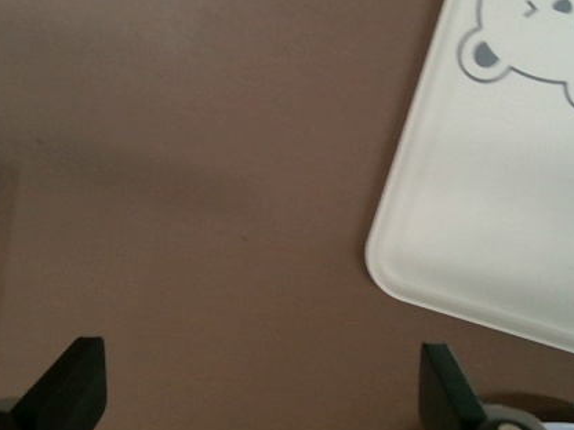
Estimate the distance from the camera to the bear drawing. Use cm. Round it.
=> approximately 33 centimeters
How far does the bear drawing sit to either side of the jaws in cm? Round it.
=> right: 17 centimeters
